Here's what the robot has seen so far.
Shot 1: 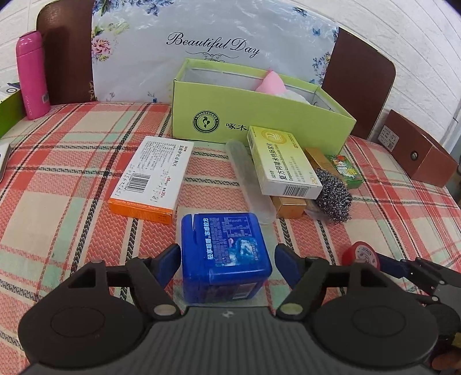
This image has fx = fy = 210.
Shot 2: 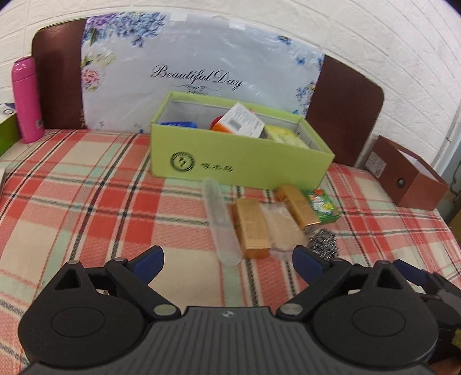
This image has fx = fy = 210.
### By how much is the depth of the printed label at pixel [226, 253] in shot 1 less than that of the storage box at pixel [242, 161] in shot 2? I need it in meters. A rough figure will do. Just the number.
0.18

